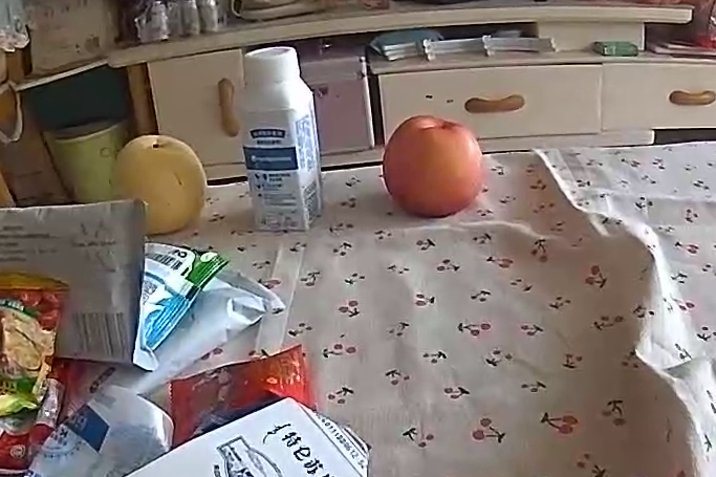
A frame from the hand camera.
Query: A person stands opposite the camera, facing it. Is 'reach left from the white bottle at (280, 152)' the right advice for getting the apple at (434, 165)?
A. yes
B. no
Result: A
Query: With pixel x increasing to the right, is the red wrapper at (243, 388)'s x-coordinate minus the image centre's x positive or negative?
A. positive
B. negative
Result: B
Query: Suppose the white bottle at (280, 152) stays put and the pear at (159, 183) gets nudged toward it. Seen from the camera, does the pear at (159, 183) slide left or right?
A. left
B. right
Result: B
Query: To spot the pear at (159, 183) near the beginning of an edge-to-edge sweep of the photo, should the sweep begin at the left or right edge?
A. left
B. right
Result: A
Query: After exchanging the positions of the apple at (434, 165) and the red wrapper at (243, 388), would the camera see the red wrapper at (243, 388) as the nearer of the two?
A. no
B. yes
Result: A
